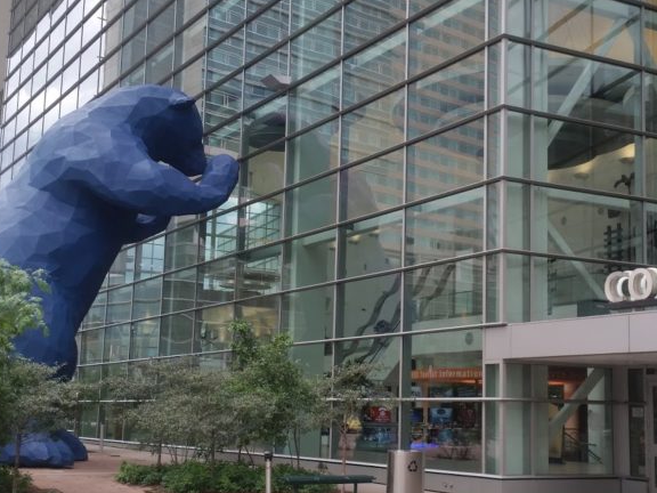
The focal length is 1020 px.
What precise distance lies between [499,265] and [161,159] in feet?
29.5

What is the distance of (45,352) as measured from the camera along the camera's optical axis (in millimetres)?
20439

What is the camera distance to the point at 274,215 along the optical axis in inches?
1022

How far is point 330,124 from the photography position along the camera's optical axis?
23867 mm

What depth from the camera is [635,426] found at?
18.2 m

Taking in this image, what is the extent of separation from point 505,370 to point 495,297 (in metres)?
1.30

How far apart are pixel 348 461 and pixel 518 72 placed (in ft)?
28.7

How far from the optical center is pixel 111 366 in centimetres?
3527

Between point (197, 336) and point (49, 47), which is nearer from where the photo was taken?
point (197, 336)

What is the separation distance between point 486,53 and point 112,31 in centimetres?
2155

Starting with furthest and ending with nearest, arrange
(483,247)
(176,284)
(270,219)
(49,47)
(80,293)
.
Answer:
(49,47) → (176,284) → (270,219) → (80,293) → (483,247)

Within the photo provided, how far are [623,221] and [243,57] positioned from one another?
42.4 ft

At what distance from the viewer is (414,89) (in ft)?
68.9

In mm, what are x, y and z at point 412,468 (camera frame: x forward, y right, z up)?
(16569, 1370, -3629)

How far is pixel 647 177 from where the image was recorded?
19527mm

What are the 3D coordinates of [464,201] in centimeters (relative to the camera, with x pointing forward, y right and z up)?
(1896, 255, 84)

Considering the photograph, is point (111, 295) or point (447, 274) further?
point (111, 295)

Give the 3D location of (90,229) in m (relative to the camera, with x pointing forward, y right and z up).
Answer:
(21.60, -4.88, 0.34)

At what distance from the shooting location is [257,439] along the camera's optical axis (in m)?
17.8

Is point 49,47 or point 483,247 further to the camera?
point 49,47

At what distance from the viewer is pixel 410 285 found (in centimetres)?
2022

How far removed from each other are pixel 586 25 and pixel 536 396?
7363 mm

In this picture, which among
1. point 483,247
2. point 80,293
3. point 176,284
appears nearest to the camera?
point 483,247
